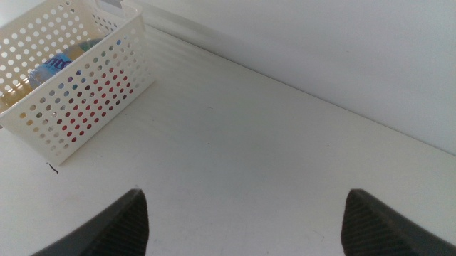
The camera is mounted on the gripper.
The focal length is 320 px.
**What is the depth gap between the gripper fingertips and the white perforated basket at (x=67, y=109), along the approach direction only?
A: 13.3 inches B: 8.4 inches**
A: 13.3 inches

**Which side would I find the white perforated basket on relative to my fingers, left or right?
A: right B: left**
B: left

